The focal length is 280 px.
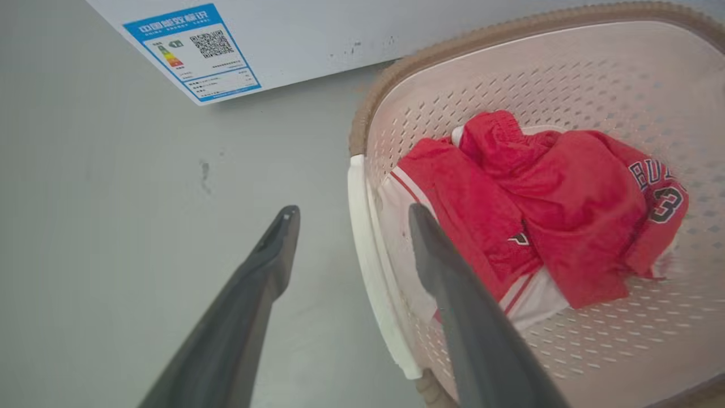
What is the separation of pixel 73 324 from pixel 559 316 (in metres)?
0.560

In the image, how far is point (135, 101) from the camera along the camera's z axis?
0.398m

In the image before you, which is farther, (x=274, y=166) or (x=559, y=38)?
(x=274, y=166)

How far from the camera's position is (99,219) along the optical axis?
35.8 cm

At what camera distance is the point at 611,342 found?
0.213 m

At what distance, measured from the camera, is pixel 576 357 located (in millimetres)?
212

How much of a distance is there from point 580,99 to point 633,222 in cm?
12.9

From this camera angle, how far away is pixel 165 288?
1.071 feet

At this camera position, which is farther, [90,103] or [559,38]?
[90,103]

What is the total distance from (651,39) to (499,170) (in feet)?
0.503

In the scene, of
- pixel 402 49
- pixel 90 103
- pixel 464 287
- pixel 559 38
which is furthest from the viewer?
pixel 90 103

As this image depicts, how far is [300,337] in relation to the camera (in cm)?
30.0

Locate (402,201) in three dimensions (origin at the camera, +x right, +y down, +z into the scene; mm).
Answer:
(42, 7, 290)

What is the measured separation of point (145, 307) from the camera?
0.322m

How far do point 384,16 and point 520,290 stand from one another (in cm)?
29.7

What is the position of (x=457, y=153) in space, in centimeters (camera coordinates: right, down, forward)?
(9.9, -4.4, 28.9)

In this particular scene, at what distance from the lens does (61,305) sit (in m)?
0.332

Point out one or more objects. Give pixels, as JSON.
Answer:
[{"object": "white handle", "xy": [363, 238]}]
